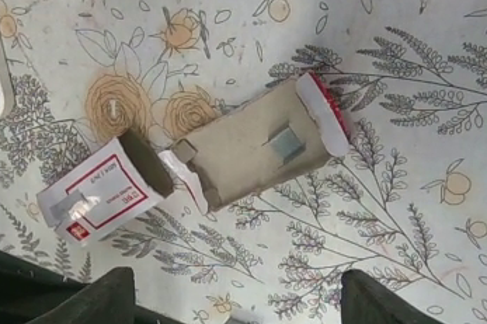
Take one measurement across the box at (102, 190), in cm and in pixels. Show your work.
Actual size ~ 3.6 cm
Edges: (83, 162), (125, 222)
Size in the image = sqrt((125 - 83)**2 + (222 - 162)**2) = 73 px
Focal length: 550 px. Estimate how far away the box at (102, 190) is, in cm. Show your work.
Distance = focal length * actual size / size in the image = 550 * 3.6 / 73 = 27.1 cm
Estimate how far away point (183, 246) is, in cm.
28.4
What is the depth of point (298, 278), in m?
0.261
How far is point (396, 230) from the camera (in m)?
0.232
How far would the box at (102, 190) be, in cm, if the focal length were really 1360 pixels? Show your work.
Distance = focal length * actual size / size in the image = 1360 * 3.6 / 73 = 67.1 cm
